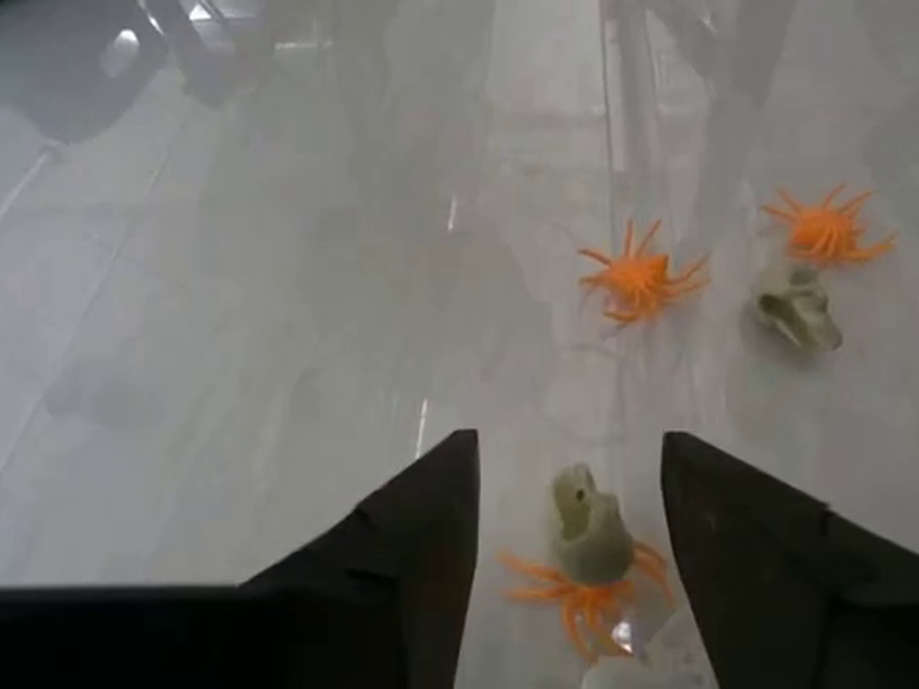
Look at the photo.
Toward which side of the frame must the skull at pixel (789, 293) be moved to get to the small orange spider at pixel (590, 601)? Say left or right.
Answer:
left
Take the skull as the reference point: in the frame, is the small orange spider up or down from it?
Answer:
down
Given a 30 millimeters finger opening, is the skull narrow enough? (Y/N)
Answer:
Y
